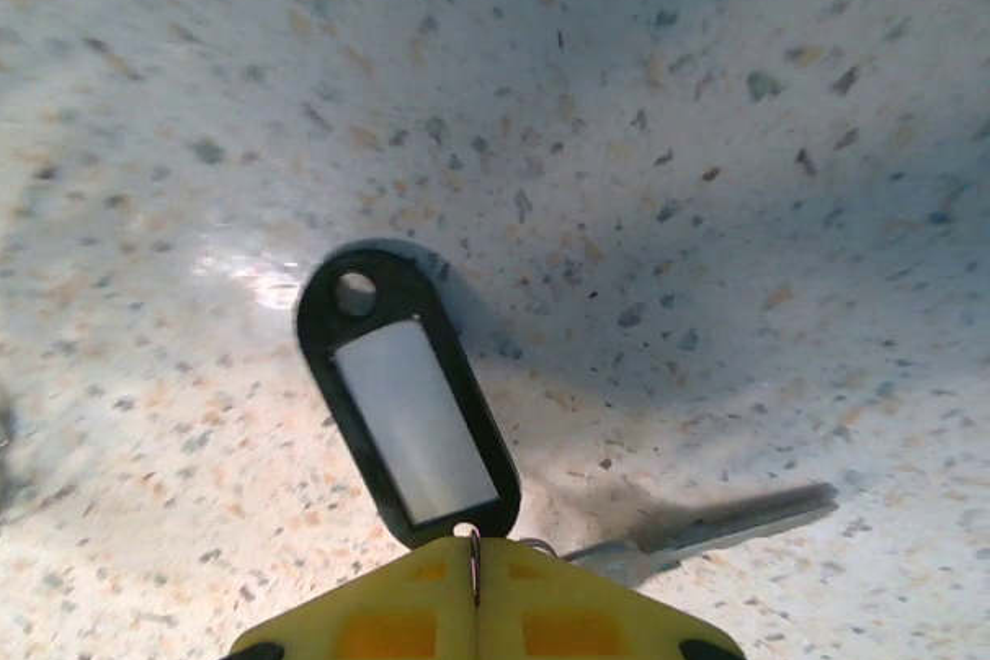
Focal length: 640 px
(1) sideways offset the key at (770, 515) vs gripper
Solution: right 2.0 inches
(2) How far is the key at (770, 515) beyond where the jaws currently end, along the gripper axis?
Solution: 0.7 inches
